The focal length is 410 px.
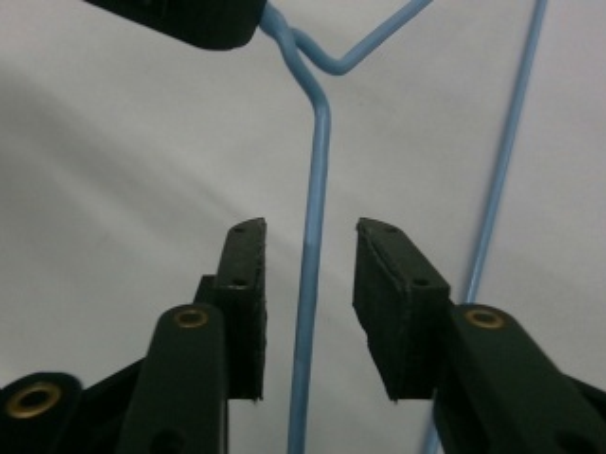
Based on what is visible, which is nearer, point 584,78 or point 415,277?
point 415,277

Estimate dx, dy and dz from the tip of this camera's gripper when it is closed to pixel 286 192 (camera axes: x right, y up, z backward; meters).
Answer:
(-0.009, 0.022, -0.069)

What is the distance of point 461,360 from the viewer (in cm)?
6.4

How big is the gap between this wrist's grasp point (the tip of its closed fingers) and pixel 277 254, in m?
0.060

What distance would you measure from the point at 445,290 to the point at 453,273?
0.320ft

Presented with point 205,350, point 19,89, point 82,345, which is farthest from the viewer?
point 19,89

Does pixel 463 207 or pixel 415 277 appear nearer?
pixel 415 277

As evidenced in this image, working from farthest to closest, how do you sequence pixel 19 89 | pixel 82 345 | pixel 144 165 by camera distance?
pixel 19 89 > pixel 144 165 > pixel 82 345

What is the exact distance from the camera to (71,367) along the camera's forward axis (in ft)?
0.521

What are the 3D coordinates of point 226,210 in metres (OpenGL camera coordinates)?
(-0.034, 0.007, -0.180)

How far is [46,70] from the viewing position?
0.708ft

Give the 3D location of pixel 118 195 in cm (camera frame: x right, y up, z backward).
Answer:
(-8.6, 1.5, -18.6)

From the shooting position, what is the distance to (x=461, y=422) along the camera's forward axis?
0.066m

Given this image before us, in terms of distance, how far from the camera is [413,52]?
0.204 metres

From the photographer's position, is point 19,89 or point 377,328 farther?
point 19,89

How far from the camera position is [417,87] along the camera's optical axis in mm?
197

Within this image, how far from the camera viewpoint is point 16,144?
0.200 meters

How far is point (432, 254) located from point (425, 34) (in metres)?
0.114

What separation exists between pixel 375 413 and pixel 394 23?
18.3 cm

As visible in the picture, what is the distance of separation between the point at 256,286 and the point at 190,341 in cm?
1.8

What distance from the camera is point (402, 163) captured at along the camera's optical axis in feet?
0.601

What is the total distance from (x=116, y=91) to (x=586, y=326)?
23.2 centimetres

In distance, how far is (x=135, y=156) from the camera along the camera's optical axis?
0.633 ft

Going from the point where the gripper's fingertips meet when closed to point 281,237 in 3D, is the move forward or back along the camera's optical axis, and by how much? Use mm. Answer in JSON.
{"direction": "forward", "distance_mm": 61}

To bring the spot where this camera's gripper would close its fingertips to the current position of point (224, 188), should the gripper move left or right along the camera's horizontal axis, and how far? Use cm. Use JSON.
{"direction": "left", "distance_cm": 3.7}

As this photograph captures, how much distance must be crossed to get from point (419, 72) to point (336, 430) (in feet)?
0.530

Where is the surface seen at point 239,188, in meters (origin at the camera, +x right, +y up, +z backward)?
(-0.029, 0.017, -0.183)
